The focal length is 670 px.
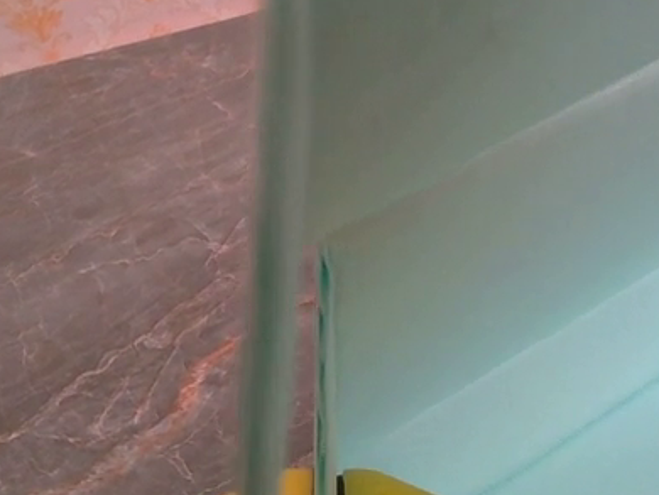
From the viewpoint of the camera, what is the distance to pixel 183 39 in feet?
1.34

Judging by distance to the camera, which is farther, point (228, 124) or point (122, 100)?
point (122, 100)

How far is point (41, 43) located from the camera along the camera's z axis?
41.8cm

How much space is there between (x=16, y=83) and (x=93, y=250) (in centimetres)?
18.7

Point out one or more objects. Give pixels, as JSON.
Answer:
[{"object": "thin upright box wall", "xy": [294, 190]}]

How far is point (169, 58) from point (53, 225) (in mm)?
147

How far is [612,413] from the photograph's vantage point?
0.17 meters

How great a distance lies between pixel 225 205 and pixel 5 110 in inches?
7.14

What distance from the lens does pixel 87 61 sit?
410 millimetres

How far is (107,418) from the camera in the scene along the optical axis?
0.21 metres

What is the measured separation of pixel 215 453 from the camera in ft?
0.65

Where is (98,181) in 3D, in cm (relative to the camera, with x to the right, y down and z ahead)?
(-10.9, -3.1, 31.3)

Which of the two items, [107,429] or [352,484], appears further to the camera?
[107,429]

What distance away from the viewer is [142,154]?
324mm

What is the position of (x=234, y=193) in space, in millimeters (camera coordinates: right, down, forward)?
(-42, -24, 290)

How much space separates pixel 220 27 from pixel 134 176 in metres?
0.15

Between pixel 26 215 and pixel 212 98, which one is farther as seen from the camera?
pixel 212 98

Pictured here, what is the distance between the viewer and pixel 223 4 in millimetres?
424
